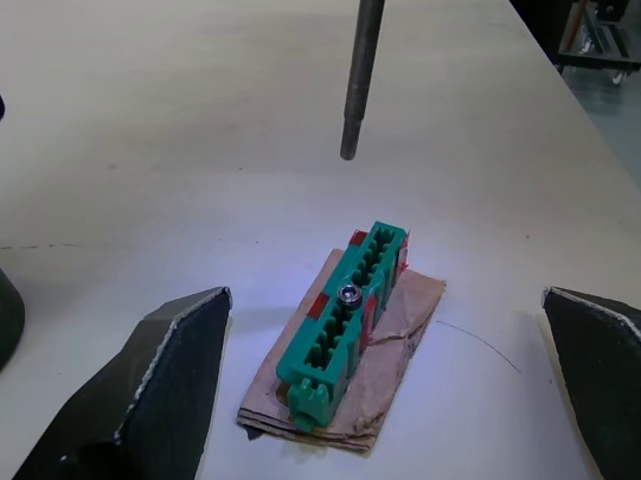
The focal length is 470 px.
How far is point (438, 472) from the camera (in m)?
0.09
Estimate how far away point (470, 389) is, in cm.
10.1
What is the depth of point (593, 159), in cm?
16.5
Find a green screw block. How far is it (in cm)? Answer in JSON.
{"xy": [321, 357], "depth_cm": 9.0}
